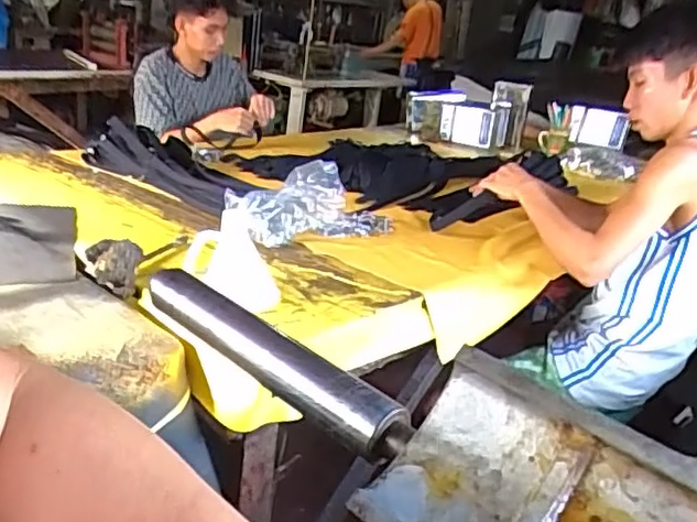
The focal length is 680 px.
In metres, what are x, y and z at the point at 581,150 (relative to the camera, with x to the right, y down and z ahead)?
(0.914, -0.432, 2.777)

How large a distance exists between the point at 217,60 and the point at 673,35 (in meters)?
1.608

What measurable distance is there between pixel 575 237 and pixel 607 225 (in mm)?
63

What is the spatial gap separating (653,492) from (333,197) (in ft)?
4.037

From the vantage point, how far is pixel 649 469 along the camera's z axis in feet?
1.063

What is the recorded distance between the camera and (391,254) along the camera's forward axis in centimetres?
147.0

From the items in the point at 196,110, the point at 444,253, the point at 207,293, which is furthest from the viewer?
the point at 196,110

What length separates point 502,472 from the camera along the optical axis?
1.170 ft

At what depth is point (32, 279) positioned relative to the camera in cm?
104.1

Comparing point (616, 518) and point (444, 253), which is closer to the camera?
point (616, 518)

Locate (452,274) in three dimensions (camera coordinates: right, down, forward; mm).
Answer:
(203, 28, 1368)

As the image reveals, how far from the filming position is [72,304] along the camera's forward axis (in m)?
1.005

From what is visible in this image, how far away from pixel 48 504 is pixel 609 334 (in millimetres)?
1466

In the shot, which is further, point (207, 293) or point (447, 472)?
point (207, 293)

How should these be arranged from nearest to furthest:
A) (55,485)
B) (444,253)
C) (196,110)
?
(55,485) < (444,253) < (196,110)

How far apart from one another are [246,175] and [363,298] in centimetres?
96.2

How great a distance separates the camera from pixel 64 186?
5.442 feet

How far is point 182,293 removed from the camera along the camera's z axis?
534 mm

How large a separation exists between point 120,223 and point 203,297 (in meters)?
0.998

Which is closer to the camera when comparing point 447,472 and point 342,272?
point 447,472

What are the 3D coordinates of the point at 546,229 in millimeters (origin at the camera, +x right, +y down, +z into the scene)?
(396, -62, 1406)

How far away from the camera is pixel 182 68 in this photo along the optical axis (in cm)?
263.9

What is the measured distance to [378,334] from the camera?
1.171 m
